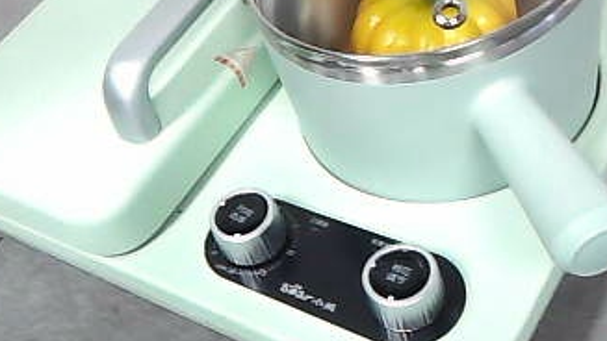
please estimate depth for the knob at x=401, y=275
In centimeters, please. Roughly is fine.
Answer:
35 cm.
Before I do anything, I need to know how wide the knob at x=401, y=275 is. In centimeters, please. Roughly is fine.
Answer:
3 cm.
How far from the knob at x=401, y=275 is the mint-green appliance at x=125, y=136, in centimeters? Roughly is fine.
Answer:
16 cm.
